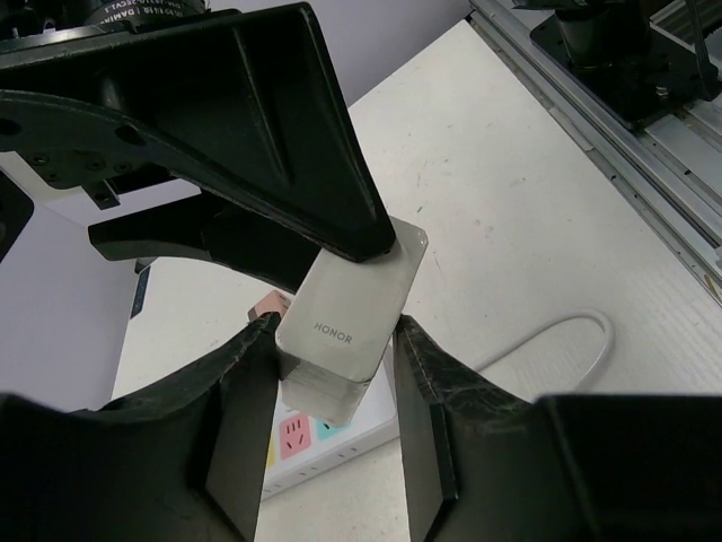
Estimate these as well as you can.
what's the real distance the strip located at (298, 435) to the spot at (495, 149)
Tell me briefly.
Estimated: 0.330 m.
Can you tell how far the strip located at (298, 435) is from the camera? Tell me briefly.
Looks like 0.380 m.
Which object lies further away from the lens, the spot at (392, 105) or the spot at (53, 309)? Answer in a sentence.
The spot at (53, 309), it's more distant.
